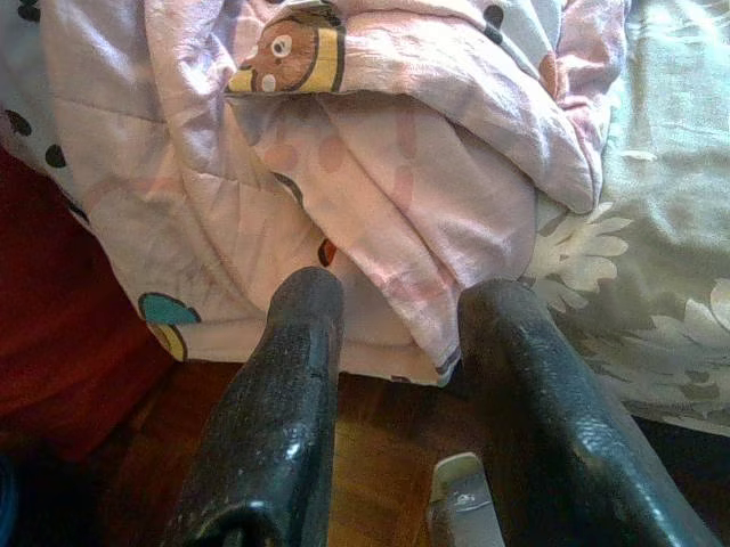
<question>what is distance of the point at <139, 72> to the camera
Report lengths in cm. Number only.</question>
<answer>28</answer>
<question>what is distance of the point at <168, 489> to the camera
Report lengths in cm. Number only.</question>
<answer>61</answer>
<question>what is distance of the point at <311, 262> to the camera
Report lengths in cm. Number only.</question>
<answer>27</answer>
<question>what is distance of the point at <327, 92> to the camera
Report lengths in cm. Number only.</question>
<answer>22</answer>
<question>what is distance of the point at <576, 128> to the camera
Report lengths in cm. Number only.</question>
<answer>24</answer>
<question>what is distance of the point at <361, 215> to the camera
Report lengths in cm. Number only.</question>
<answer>24</answer>
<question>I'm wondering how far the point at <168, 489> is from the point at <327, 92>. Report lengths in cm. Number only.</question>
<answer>59</answer>
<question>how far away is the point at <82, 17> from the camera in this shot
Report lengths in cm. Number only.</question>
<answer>26</answer>
